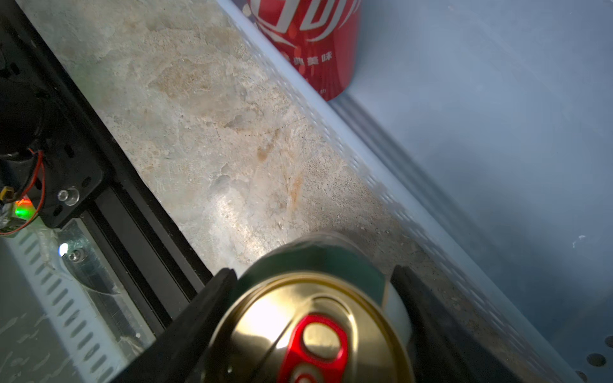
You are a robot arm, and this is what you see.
**The surface at 245,260 or the gold-topped can at 318,328: which one is nearer the camera?**
The gold-topped can at 318,328.

**Given 15 inches, is the surface at 271,121 nearer the camera than that?**
Yes.

**What depth would a depth sensor at the camera report for the surface at 331,183, in inches? A rough figure will do. Spell it out.**
Seven inches.

**For this image, determine the depth of the surface at 280,163. (Unit: inches) A rough figure will do. Spell it out.**
Seven inches.

**Let me know the depth of the surface at 120,105. (Unit: inches) A rough figure will do. Spell it out.**
Eight inches.

**For the log: distance between the surface at 458,145 and the gold-topped can at 318,328, in inches? A rough figure will do. Spell it out.**
Seven inches.

